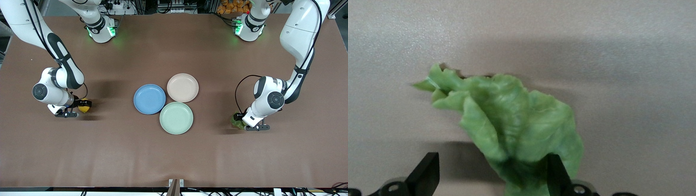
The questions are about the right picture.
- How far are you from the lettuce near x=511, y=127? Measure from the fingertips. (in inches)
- The Euclidean distance from the gripper fingertips to the lettuce near x=511, y=127 is 2 inches.
